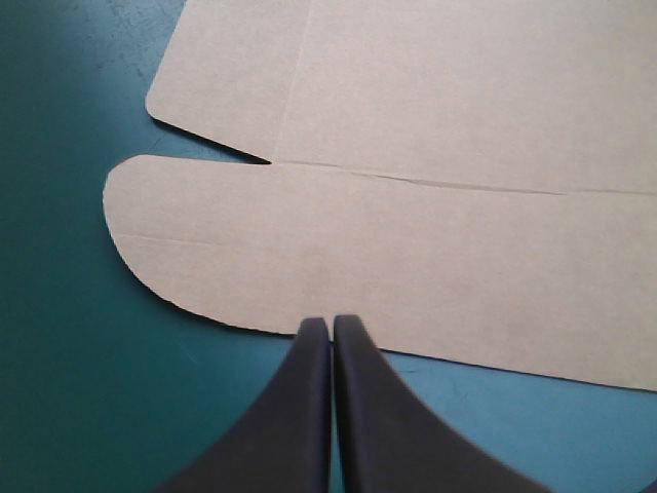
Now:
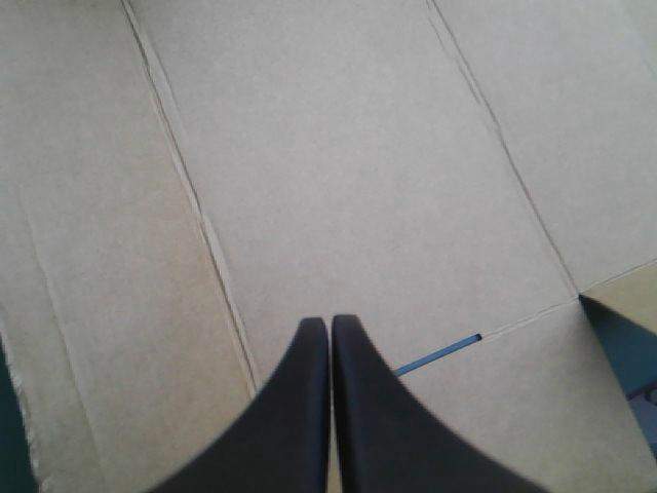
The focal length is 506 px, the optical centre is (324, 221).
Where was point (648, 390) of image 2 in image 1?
out of view
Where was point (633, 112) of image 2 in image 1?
out of view
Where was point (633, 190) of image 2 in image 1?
out of view
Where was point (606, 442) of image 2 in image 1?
out of view
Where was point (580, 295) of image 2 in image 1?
out of view
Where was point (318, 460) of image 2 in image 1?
on the gripper
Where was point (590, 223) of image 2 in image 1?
out of view
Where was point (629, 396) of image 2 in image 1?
out of view
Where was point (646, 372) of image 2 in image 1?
out of view
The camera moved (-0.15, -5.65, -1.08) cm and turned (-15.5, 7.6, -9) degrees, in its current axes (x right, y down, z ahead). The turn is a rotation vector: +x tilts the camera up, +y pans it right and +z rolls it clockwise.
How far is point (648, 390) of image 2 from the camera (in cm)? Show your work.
Match in image 1: out of view, so can't triangulate
Estimated depth ≈ 29.4 cm
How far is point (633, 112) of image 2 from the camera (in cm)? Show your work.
Match in image 1: out of view, so can't triangulate
Estimated depth ≈ 33.1 cm
